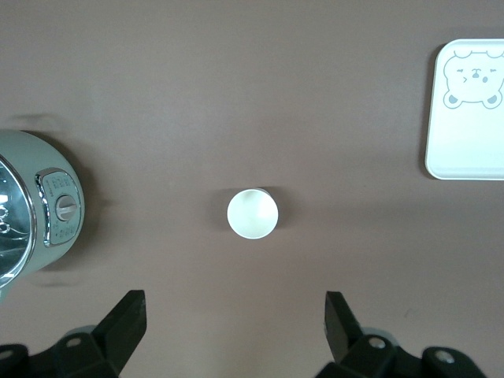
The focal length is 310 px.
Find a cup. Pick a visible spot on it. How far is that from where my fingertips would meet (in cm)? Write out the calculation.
Where the fingertips would meet: pixel (235, 307), depth ~ 16.4 cm
Cup: pixel (252, 213), depth ~ 50.5 cm
Ahead = object depth - fingertip depth = 50.5 - 16.4 = 34.1 cm
Right of the fingertips ~ 0.7 cm
Down from the fingertips ~ -2.7 cm
Straight-line distance = sqrt(ahead**2 + right**2 + down**2) = sqrt(34.1**2 + 0.7**2 + (-2.7)**2) = 34.2 cm
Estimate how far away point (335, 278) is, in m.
0.562
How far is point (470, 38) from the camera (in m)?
0.482
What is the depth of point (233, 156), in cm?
53.2
